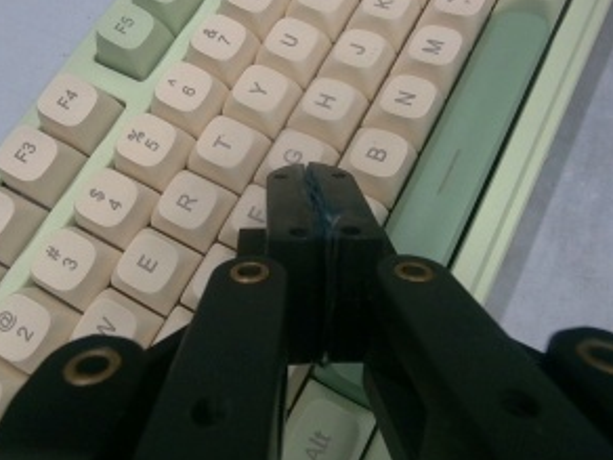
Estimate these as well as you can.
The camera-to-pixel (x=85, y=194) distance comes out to 11.5 centimeters.
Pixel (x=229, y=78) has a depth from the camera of 13.1 centimeters.
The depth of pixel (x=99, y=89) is 12.7 centimeters.
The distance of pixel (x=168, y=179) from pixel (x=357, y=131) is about 5.3 centimeters.
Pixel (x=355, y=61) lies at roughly 12.8 centimeters from the camera.
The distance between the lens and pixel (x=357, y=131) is 12.6 centimeters.
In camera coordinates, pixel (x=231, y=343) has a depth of 6.1 centimeters.
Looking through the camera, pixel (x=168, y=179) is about 12.2 centimeters away.
